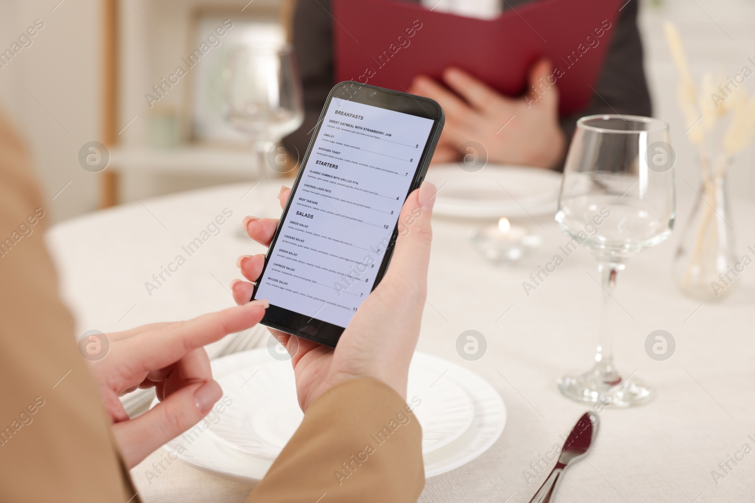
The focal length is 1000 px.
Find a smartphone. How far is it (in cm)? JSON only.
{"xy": [347, 208], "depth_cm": 61.2}
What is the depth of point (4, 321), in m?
0.38
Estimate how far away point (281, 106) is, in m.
0.98
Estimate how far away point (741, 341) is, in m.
0.72
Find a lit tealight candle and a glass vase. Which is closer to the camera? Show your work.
Lit tealight candle: pixel (504, 241), depth ~ 87.8 cm
Glass vase: pixel (708, 241), depth ~ 79.8 cm
Comparison: 79.8 < 87.8
Answer: glass vase
